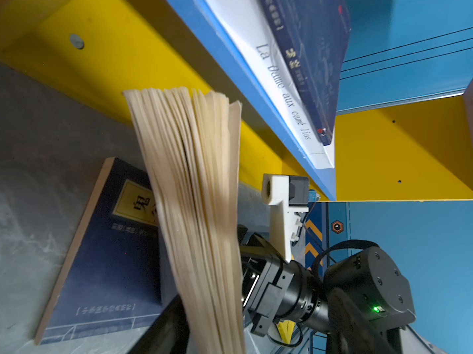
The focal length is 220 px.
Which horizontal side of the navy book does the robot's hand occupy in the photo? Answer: right
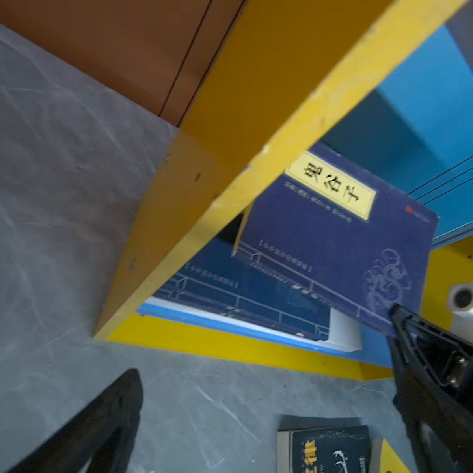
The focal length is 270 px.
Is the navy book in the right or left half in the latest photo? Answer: right
